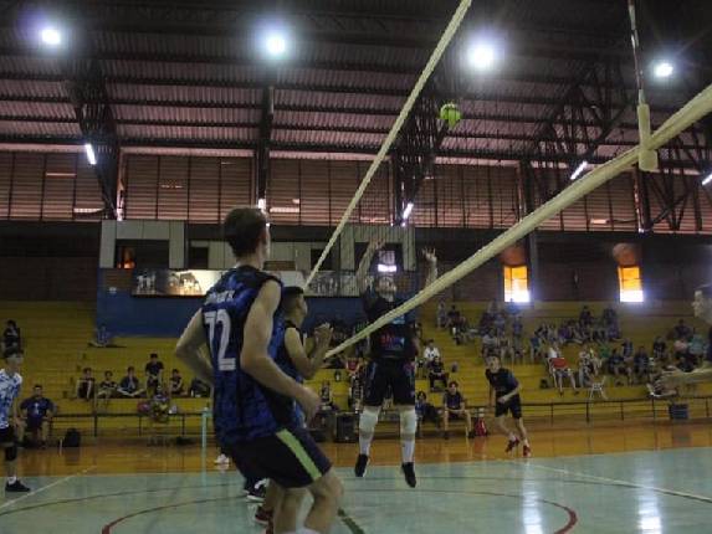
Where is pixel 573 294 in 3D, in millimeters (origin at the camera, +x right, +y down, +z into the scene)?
(11589, 1489, 35402)

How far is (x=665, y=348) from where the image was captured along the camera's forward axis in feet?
88.4

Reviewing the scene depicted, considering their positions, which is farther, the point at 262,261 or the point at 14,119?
the point at 14,119

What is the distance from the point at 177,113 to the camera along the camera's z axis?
93.7ft

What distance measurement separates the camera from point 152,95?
27050 millimetres

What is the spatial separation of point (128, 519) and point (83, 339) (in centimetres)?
2205

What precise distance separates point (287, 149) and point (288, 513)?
27.9 meters

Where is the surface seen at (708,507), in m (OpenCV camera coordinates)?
(3.32, 2.26, 6.19)

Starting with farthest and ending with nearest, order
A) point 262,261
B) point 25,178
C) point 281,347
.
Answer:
1. point 25,178
2. point 281,347
3. point 262,261

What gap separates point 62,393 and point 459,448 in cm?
1353

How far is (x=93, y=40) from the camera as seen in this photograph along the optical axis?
23429 mm

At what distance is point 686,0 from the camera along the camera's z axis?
20.3 meters

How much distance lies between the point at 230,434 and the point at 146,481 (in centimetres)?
766

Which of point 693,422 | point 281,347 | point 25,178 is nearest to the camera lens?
point 281,347

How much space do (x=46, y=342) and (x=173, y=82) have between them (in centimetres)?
1092

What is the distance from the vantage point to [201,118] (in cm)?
2891

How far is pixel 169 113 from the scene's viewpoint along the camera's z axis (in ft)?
93.8

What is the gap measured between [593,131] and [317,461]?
29980 mm

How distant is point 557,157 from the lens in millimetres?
28664

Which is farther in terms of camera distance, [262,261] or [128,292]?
[128,292]

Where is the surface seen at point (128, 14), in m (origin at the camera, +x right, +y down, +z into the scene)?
(-7.14, -7.96, 21.52)

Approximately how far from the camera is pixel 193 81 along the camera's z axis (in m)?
25.9

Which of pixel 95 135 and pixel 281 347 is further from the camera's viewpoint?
pixel 95 135
